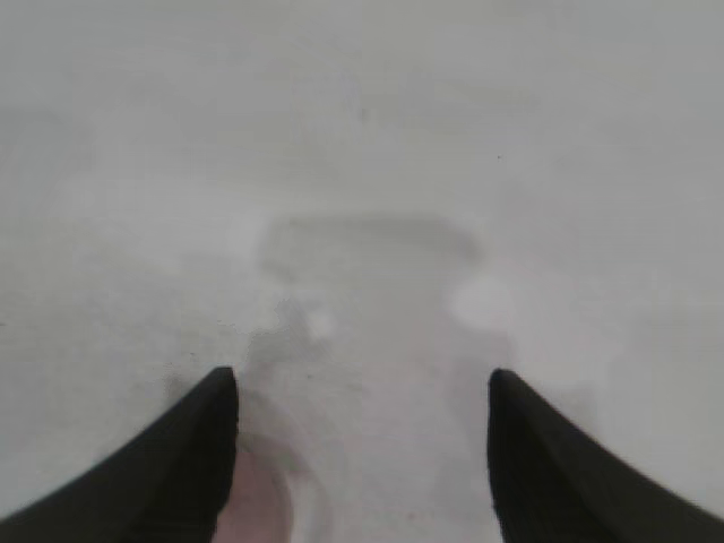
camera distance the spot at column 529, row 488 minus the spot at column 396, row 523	-5 in.
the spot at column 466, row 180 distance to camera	9 in.
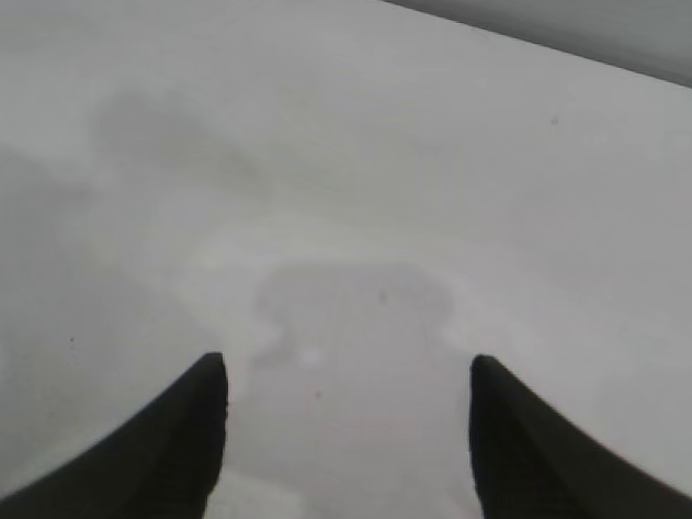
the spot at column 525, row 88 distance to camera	11 in.
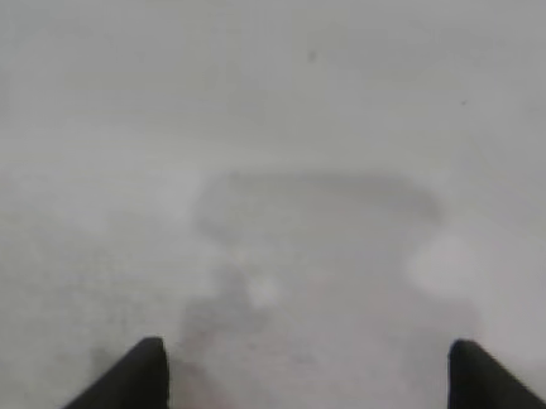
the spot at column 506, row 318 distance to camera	8 in.
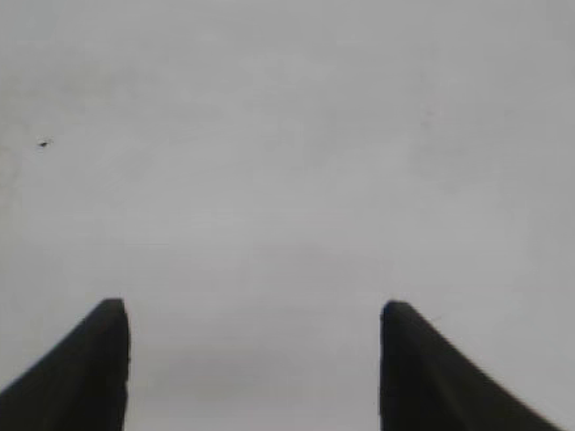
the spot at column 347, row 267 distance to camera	14 in.
